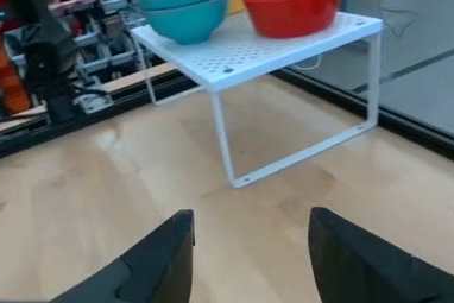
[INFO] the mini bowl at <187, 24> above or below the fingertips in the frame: above
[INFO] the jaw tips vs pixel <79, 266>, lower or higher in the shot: higher
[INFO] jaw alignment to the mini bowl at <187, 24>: left by 40 millimeters, up by 45 millimeters
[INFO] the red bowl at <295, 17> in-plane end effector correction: right by 80 millimeters, up by 53 millimeters
